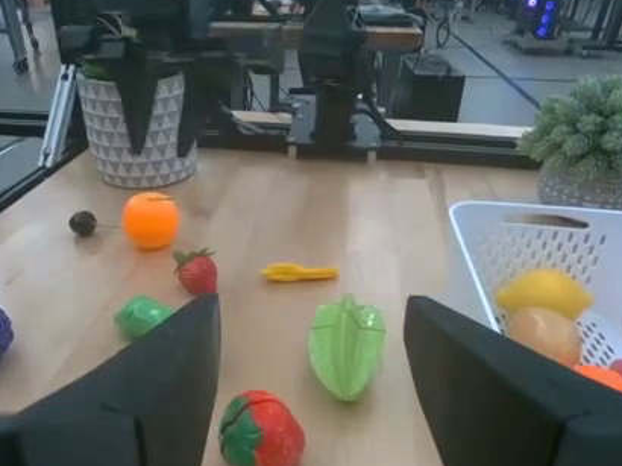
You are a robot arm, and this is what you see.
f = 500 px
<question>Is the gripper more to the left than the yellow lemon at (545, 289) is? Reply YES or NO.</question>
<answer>YES.</answer>
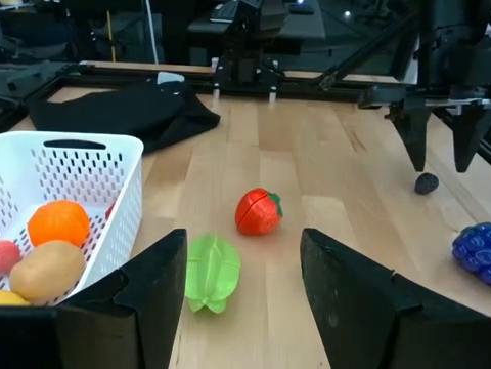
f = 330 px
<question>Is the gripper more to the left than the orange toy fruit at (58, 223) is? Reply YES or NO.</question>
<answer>NO.</answer>
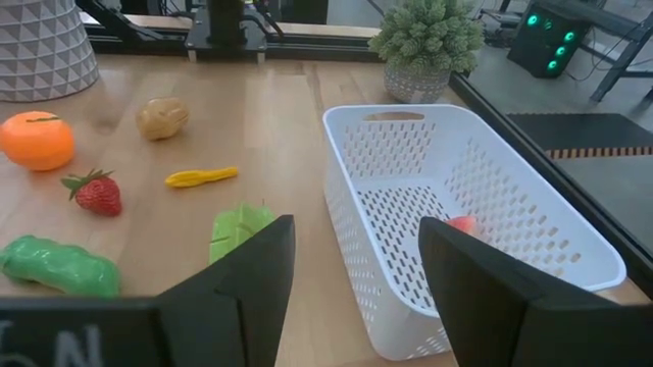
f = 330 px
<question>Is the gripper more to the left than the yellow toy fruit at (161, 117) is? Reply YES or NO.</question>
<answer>NO.</answer>
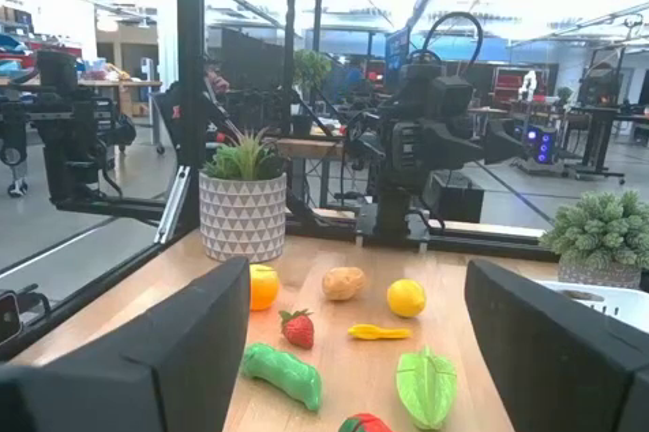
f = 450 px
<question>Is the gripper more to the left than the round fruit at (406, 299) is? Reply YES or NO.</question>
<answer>YES.</answer>
